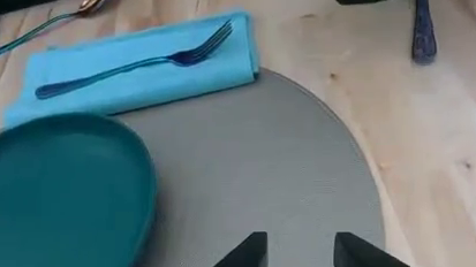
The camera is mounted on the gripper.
- In a horizontally flipped print of this photo, which half, left or right, should you tell a friend to check for the part of the napkin at pixel (159, 83)?
[A] right [B] left
- A
- Is the napkin at pixel (159, 83) farther from the right or left edge of the photo?
[A] right [B] left
- A
